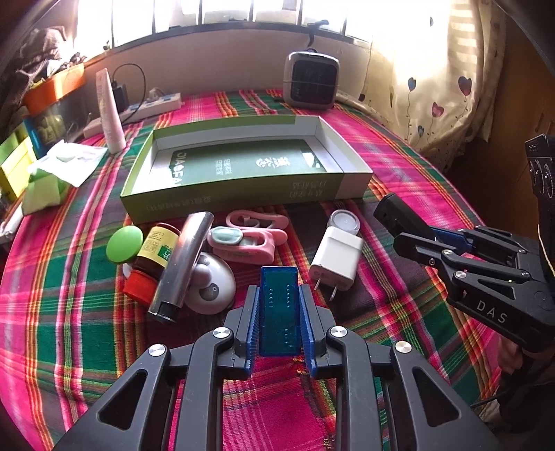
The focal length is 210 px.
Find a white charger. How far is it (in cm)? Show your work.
Pixel: (334, 263)
Endpoints: (314, 256), (355, 273)
Span in the image = √((355 - 314)² + (273 - 256)²) = 44 px
Physical span ≈ 3.2 cm
Distance = focal length · physical span / span in the image = 210 · 3.2 / 44 = 15.3 cm
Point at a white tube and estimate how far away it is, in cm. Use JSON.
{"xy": [112, 129], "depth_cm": 22.7}
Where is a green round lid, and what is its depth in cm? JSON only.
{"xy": [124, 245], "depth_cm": 12.4}
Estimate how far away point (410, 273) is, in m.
0.166
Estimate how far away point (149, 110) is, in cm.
35.2
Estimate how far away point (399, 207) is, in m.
0.151
